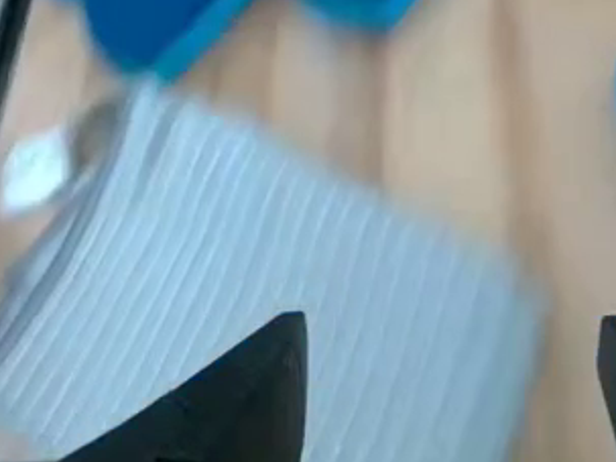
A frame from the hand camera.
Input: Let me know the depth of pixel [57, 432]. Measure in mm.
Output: 214 mm
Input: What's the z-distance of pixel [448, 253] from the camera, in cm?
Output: 16.8 cm
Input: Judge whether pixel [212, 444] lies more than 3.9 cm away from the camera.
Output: Yes
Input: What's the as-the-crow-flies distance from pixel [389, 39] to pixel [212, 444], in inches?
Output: 7.7 in
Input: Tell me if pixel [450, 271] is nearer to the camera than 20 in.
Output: Yes
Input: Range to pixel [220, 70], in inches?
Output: 10.5 in
